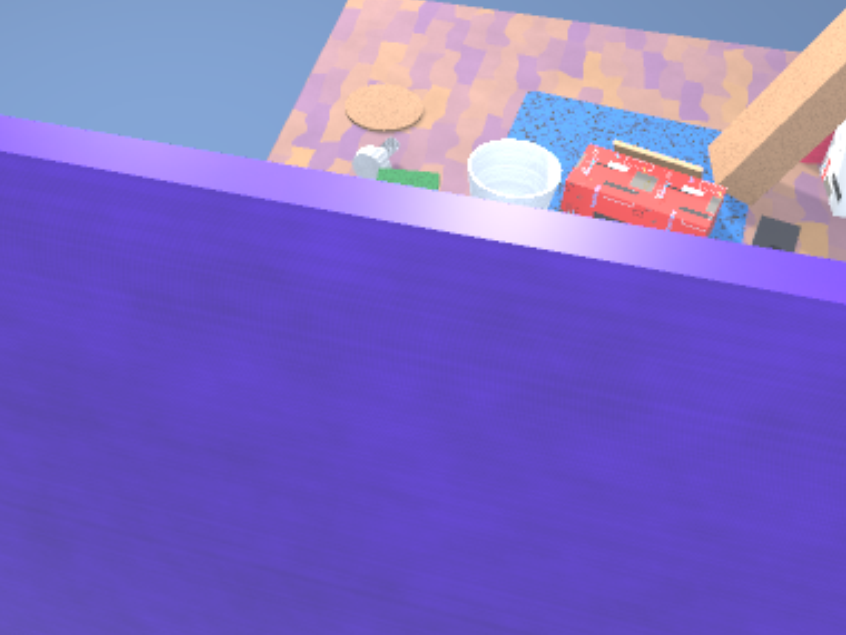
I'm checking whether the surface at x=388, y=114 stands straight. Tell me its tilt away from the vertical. Roughly 90 degrees
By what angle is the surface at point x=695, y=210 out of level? Roughly 1 degree
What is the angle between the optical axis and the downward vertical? Roughly 43 degrees
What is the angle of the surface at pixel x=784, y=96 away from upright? Roughly 26 degrees
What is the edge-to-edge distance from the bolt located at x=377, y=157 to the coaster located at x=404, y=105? Roughly 1.7 in
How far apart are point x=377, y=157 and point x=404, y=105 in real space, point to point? Roughly 5.6 in
